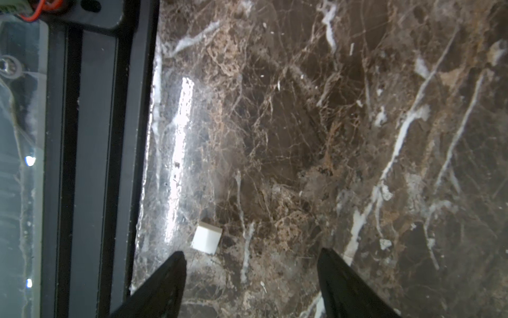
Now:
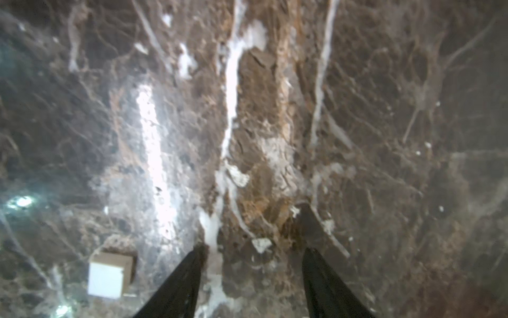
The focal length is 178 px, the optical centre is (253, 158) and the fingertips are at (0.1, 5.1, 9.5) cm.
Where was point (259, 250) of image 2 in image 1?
[382, 247]
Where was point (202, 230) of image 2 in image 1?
[352, 223]
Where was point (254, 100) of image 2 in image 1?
[411, 148]
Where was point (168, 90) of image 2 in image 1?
[365, 130]
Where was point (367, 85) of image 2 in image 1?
[479, 157]
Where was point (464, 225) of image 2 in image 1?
out of view
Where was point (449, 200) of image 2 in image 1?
out of view
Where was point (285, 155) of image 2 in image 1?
[418, 187]
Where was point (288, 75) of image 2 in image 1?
[434, 139]
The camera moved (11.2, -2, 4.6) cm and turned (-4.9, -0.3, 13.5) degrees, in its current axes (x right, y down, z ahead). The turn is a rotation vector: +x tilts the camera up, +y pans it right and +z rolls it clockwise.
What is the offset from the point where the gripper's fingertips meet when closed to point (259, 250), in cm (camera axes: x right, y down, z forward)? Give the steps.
In image 1: (382, 247)
Lens distortion: small
Without the rotation = (382, 247) rotated by (4.9, 0.3, -13.5) degrees = (394, 198)
Shift in x = 394 − 259 = 135 px
Pixels from centre = 394 − 253 = 141 px
Depth = (focal length × move right − pixels from centre × move ahead) ÷ shift = (178 × 11.2 − 141 × 4.6) ÷ 135 = (1993.6 − 648.6) ÷ 135 = 1345 ÷ 135 = 10.0 cm
Right of the camera ≈ 0.3 cm
Down from the camera ≈ 4.8 cm
Offset = (right, down, depth) − fingertips = (0.3, 4.8, 10.0) − (0.1, 5.1, 9.5) = (0.2, -0.3, 0.5) cm
Between the fingers? yes
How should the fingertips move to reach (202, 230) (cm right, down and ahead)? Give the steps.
In image 1: (352, 223)
Lens distortion: small
Without the rotation = (352, 223) rotated by (4.9, 0.3, -13.5) degrees = (362, 182)
Shift in x = 362 − 202 = 160 px
Pixels from centre = 362 − 253 = 109 px
Depth = (focal length × move right − pixels from centre × move ahead) ÷ shift = (178 × 11.2 − 109 × 4.6) ÷ 160 = (1993.6 − 501.4) ÷ 160 = 1492.2 ÷ 160 = 9.3 cm
Right of the camera ≈ -2.7 cm
Down from the camera ≈ 3.5 cm
Offset = (right, down, depth) − fingertips = (-2.7, 3.5, 9.3) − (0.1, 5.1, 9.5) = (-2.8, -1.6, -0.2) cm
Between the fingers? maybe
